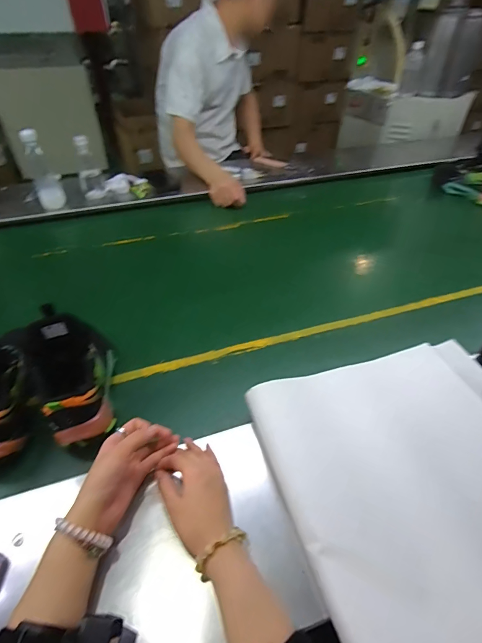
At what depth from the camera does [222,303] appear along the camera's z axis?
41.24 inches

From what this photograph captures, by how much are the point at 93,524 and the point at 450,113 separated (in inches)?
69.63

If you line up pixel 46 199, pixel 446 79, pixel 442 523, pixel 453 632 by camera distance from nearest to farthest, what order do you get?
pixel 453 632 → pixel 442 523 → pixel 46 199 → pixel 446 79

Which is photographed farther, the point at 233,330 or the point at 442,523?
the point at 233,330

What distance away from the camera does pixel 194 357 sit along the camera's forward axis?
0.652m

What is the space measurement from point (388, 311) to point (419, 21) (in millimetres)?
1391

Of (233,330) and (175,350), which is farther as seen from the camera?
(233,330)

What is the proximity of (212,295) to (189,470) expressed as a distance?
66.2 centimetres

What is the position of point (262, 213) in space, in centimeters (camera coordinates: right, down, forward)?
(6.6, -32.3, 106.8)

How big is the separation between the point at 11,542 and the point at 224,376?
0.370m

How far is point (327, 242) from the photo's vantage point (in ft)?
3.604

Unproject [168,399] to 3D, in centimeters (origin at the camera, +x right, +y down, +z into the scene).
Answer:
(-12.6, 13.4, 61.7)

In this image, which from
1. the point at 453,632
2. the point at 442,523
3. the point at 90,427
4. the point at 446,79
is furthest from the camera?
the point at 446,79

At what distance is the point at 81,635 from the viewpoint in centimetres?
31.6

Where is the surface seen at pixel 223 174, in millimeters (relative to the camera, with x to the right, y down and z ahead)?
(-52, -431, 1050)

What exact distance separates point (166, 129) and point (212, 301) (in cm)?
69.0

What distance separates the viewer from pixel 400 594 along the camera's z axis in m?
0.376

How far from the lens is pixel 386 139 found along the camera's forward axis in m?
1.465

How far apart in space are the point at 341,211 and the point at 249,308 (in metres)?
0.398

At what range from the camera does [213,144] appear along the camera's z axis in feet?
4.159

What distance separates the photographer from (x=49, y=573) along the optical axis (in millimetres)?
345

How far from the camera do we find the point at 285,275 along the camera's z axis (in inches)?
43.66

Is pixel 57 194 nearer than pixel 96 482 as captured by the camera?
No
